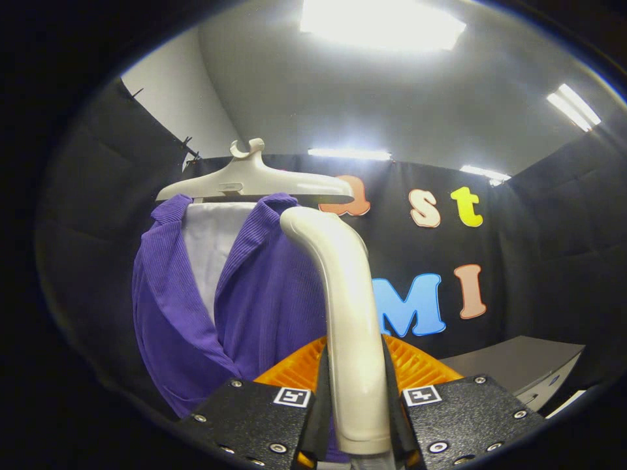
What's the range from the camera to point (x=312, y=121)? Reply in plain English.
From the lens, point (x=312, y=121) is about 2.037 m away.

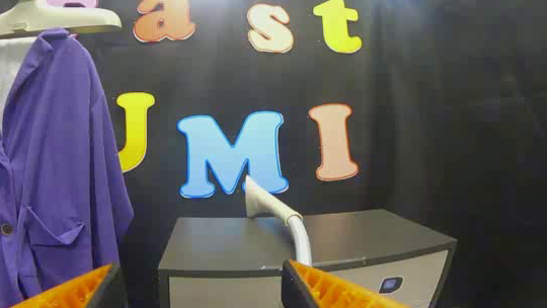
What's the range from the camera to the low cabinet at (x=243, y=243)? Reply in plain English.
From the lens, the low cabinet at (x=243, y=243) is about 0.568 m away.

